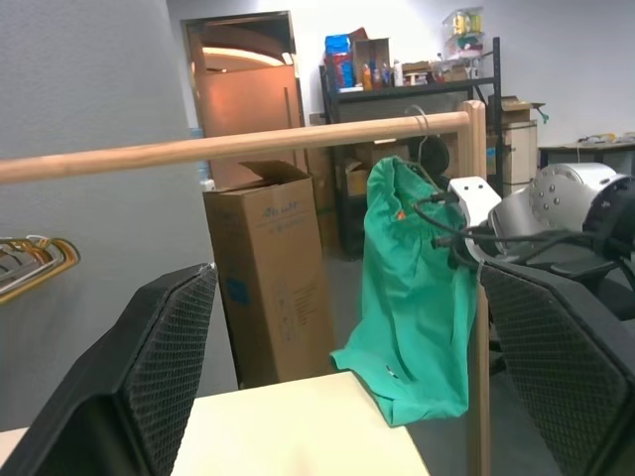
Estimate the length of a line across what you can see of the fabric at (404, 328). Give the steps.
Real size ≈ 27.3 cm
Opposite edges: (396, 425), (417, 174)
Size in the image = √((417 - 396)² + (425 - 174)²) = 252 px
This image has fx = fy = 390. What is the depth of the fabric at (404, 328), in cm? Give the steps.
Distance = focal length · real size / size in the image = 390 · 27.3 / 252 = 42.2 cm
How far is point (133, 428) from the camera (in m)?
0.060
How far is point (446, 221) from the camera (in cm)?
41.7
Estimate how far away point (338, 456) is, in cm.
36.7
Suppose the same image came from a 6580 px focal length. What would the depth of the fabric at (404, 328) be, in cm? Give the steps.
Distance = focal length · real size / size in the image = 6580 · 27.3 / 252 = 712.8 cm
